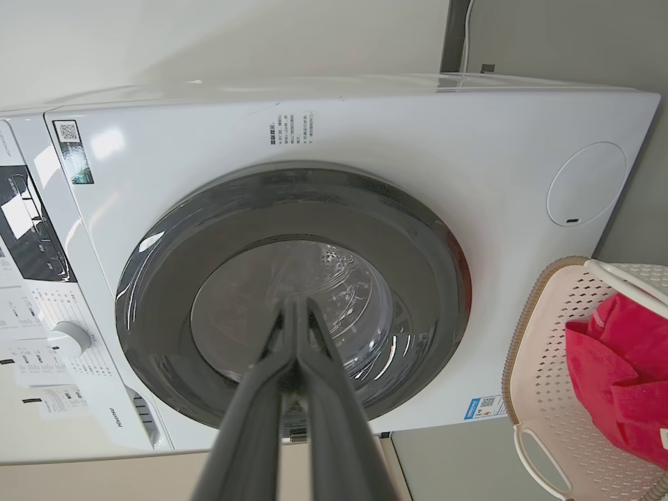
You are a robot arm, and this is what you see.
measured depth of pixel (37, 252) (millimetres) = 367
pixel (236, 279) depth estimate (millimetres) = 444
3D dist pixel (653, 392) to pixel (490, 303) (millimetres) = 196
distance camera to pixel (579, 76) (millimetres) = 518
